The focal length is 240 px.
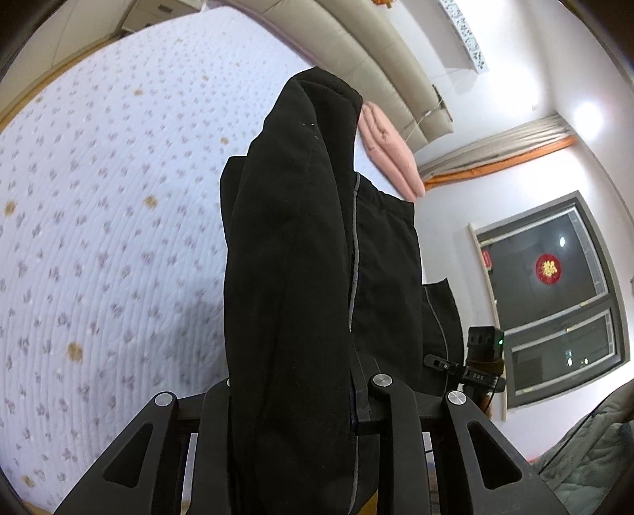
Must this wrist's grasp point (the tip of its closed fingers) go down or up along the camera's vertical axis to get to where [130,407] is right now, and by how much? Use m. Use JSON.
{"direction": "down", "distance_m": 0.130}

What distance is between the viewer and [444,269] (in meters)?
1.992

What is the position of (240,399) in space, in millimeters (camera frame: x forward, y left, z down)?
(60, 20, 36)

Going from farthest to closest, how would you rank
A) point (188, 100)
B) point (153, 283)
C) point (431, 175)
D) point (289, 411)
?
1. point (431, 175)
2. point (188, 100)
3. point (153, 283)
4. point (289, 411)

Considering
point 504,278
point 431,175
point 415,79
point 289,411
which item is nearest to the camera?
point 289,411

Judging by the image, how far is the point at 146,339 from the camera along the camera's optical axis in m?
0.249

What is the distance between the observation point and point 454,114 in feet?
5.468

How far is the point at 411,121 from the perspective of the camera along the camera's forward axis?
1.633m

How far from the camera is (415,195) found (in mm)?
1624

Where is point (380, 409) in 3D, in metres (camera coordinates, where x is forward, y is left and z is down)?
(0.065, -0.021, 0.043)

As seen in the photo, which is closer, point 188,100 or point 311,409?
point 311,409

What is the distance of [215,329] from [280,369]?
0.312 m

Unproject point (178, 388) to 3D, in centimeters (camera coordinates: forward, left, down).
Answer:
(25.9, 17.8, 15.5)

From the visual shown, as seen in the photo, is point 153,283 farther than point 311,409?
Yes

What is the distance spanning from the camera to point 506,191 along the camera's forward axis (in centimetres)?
169.8

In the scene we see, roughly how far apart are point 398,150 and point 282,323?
154.7 centimetres

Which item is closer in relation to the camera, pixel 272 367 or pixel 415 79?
pixel 272 367

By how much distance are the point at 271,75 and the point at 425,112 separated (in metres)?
1.460

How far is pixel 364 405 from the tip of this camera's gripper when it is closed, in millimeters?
66

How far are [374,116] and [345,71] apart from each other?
406 mm

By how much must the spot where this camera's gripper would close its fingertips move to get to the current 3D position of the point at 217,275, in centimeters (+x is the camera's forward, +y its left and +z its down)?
(23.7, 15.1, -2.8)

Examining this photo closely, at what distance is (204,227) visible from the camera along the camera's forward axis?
1.212ft

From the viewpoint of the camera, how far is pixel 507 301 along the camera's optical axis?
5.191ft

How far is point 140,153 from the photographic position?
29.4 centimetres

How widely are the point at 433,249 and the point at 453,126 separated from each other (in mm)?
1281

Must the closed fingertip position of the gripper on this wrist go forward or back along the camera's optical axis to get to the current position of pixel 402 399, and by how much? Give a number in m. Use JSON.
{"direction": "back", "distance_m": 0.067}

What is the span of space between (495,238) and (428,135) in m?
1.109
